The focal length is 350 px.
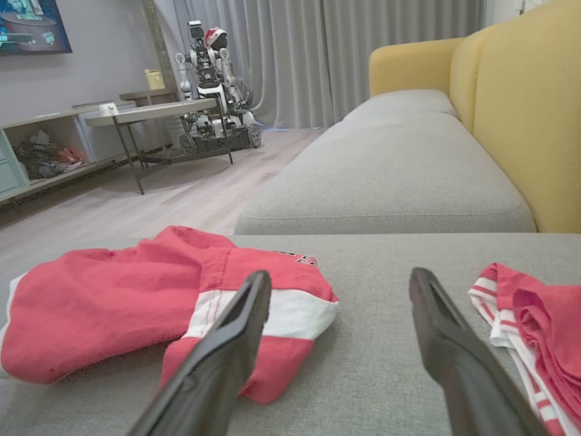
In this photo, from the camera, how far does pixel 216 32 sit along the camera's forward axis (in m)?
3.285

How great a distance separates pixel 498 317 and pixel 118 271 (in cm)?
29.4

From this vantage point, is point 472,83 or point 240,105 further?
point 240,105

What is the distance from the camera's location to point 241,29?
3759 mm

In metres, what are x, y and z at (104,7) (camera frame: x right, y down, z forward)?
(-1.431, -1.629, 3.006)

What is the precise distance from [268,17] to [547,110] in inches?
141.73

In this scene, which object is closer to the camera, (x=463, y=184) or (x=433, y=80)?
(x=463, y=184)

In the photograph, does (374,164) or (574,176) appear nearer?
(574,176)

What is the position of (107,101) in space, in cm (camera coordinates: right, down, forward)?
(-142.1, -90.6, 300.5)

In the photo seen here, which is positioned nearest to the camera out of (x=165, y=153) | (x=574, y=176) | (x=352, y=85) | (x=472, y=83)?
(x=574, y=176)

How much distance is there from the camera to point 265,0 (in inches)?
140.62

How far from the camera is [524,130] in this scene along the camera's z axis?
2.166ft

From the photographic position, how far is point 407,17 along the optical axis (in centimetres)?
319.0

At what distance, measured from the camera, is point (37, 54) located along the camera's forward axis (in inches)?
97.91

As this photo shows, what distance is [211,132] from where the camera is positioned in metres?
3.078

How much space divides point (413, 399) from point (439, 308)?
0.470 feet

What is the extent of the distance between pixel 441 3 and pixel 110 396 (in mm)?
3739

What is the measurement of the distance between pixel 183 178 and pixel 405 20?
2434mm

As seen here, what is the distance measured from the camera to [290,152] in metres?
2.823

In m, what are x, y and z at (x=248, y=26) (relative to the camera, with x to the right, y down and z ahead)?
(-0.403, -1.899, 3.722)

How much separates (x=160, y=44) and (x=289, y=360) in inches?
145.57

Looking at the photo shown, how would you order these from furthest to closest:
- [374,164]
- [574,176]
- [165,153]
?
1. [165,153]
2. [374,164]
3. [574,176]

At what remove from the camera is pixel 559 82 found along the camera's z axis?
50.6cm
